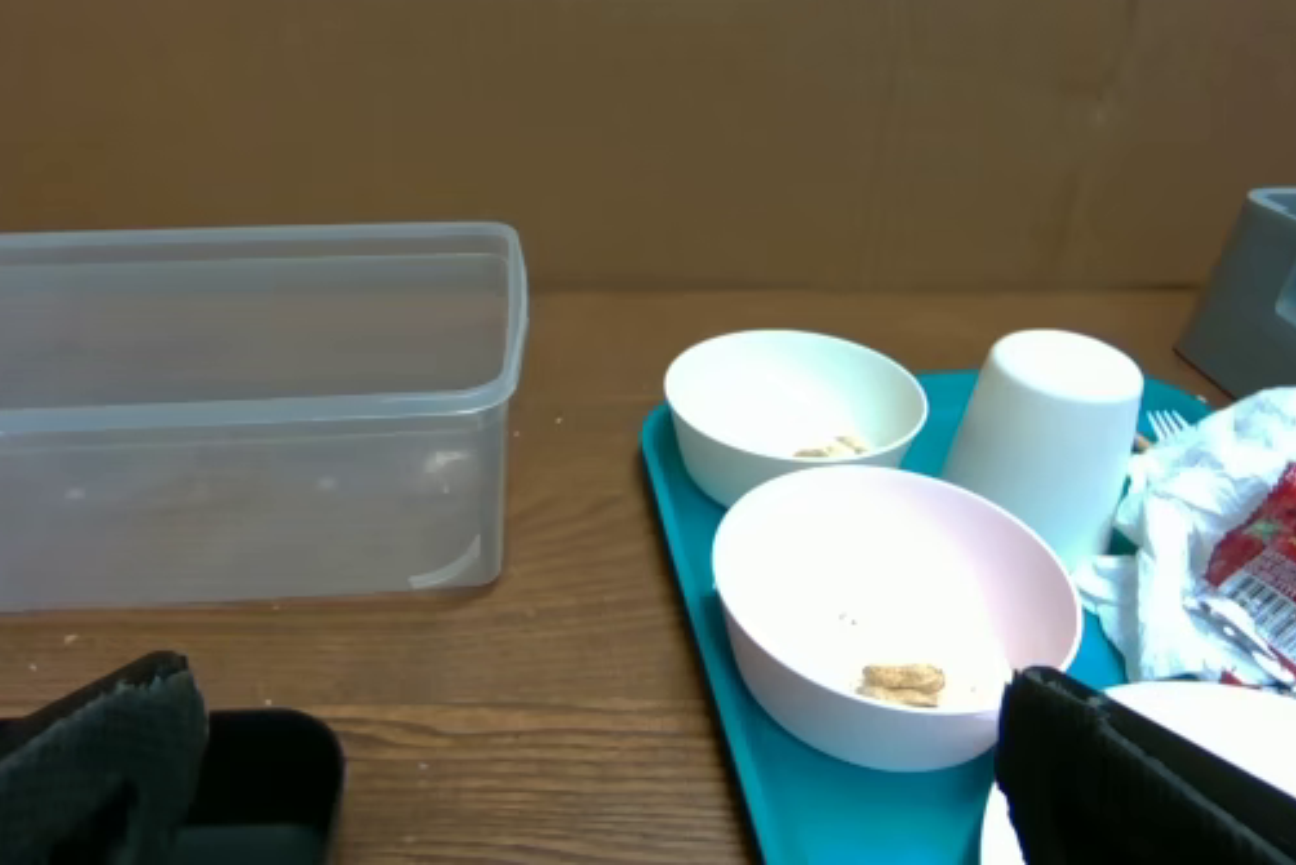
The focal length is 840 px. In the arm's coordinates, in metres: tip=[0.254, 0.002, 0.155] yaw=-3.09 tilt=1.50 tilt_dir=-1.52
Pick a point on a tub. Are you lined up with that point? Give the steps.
Tub: at (163, 414)
Going straight down, the gripper lands: below the picture
Error right in the picture ≈ -0.145 m
Error up in the picture ≈ 0.175 m
Picture right, in the arm's axes = (cos(yaw), sin(yaw)) = (cos(-3.09), sin(-3.09)) = (-0.999, -0.052)
Picture up, in the arm's axes = (-sin(yaw), cos(yaw)) = (0.052, -0.999)
Move = error right × picture right + error up × picture up = -0.145 × (-0.999, -0.052) + 0.175 × (0.052, -0.999) = (0.154, -0.167) m
Target = tip + move = (0.254, 0.002) + (0.154, -0.167) = (0.408, -0.165) m
Distance to move = √(0.154² + (-0.167)²) = 0.227 m
Lined up (within 0.02 m)? 0.227 ≥ 0.02, so no
